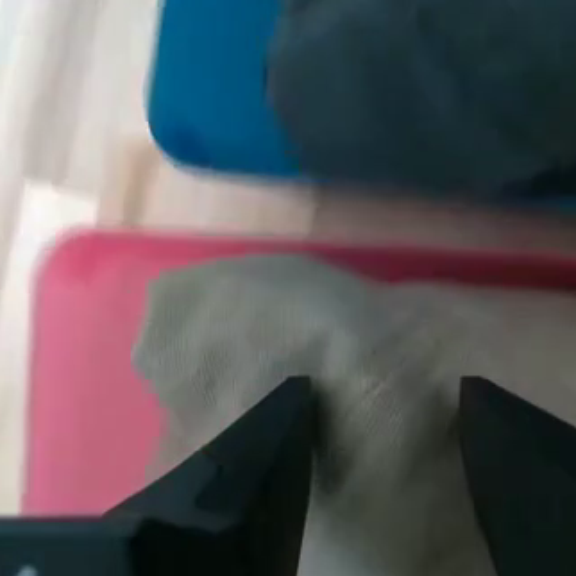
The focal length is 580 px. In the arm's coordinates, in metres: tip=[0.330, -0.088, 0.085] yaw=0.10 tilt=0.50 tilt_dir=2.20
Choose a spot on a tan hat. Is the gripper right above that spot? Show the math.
Tan hat: pixel (385, 338)
Spot straight below the gripper: (395, 403)
Offset right in the picture ≈ -0.003 m
Offset up in the picture ≈ 0.013 m
Picture right, in the arm's axes = (cos(yaw), sin(yaw)) = (cos(0.10), sin(0.10)) = (0.995, 0.100)
Picture up, in the arm's axes = (-sin(yaw), cos(yaw)) = (-0.100, 0.995)
Move = offset right × picture right + offset up × picture up = -0.003 × (0.995, 0.100) + 0.013 × (-0.100, 0.995) = (-0.004, 0.013) m
New position = tip + move = (0.330, -0.088) + (-0.004, 0.013) = (0.326, -0.075) m
Distance to move = √((-0.004)² + 0.013²) = 0.014 m
Lined up (within 0.02 m)? 0.014 < 0.02, so yes
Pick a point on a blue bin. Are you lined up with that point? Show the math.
Blue bin: pixel (208, 86)
Spot straight below the gripper: (395, 403)
Offset right in the picture ≈ -0.060 m
Offset up in the picture ≈ 0.089 m
Picture right, in the arm's axes = (cos(yaw), sin(yaw)) = (cos(0.10), sin(0.10)) = (0.995, 0.100)
Picture up, in the arm's axes = (-sin(yaw), cos(yaw)) = (-0.100, 0.995)
Move = offset right × picture right + offset up × picture up = -0.060 × (0.995, 0.100) + 0.089 × (-0.100, 0.995) = (-0.069, 0.083) m
New position = tip + move = (0.330, -0.088) + (-0.069, 0.083) = (0.261, -0.005) m
Distance to move = √((-0.069)² + 0.083²) = 0.108 m
Lined up (within 0.02 m)? 0.108 ≥ 0.02, so no
